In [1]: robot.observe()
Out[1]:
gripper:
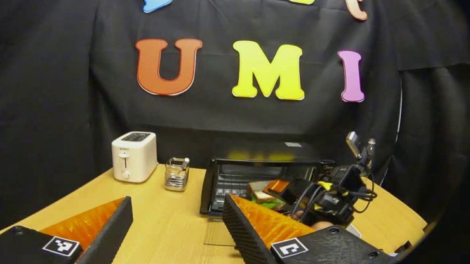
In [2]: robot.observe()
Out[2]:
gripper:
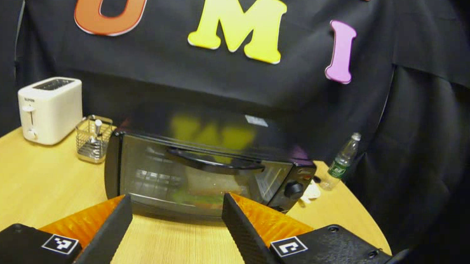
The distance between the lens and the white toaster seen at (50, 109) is 0.311 metres.
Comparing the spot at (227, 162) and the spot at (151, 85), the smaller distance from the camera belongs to the spot at (227, 162).
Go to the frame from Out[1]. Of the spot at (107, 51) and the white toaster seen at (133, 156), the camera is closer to the white toaster seen at (133, 156).
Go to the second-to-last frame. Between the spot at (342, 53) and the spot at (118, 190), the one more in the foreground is the spot at (118, 190).
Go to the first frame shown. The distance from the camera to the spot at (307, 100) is 0.848 metres.
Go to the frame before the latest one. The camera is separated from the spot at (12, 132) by 0.367 metres.
